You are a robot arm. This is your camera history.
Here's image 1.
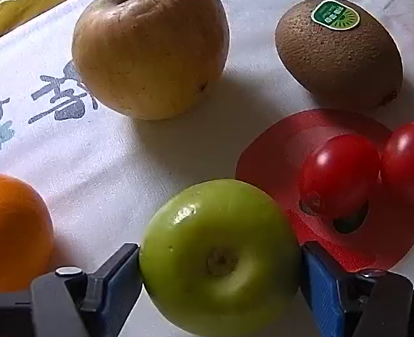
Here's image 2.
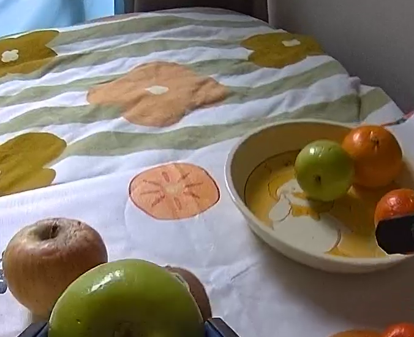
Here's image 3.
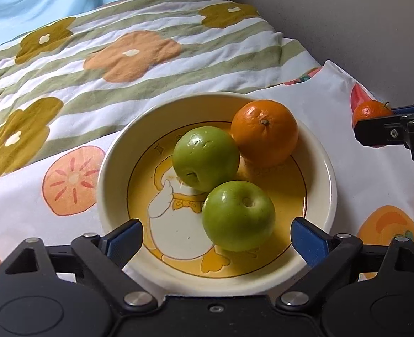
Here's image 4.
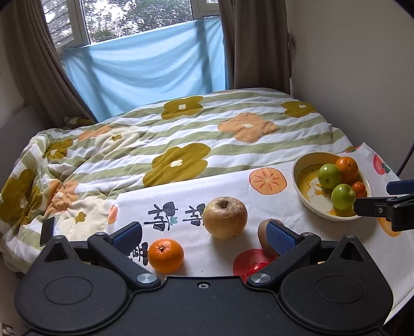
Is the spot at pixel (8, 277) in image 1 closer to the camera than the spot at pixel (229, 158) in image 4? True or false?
true
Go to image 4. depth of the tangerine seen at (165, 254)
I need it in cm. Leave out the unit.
27.1
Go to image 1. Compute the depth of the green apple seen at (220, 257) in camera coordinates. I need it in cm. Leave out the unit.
13.1
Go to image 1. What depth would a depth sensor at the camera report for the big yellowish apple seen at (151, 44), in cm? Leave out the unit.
19.1
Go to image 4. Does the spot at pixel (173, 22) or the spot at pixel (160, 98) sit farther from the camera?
spot at pixel (160, 98)
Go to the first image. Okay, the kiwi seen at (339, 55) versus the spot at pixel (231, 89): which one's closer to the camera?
kiwi seen at (339, 55)
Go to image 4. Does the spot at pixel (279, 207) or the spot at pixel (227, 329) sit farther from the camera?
spot at pixel (279, 207)
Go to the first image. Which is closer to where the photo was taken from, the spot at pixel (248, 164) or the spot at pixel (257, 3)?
spot at pixel (248, 164)
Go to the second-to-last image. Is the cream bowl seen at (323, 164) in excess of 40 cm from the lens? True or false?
false
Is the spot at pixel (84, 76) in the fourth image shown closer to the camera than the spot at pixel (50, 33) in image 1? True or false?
false
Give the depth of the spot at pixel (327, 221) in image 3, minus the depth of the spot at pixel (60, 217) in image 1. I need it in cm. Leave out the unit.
-2.8
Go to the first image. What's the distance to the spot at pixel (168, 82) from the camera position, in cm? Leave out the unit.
19.9
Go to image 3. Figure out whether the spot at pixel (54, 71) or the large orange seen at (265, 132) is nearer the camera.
large orange seen at (265, 132)
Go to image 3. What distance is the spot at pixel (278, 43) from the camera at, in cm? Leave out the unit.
68.6
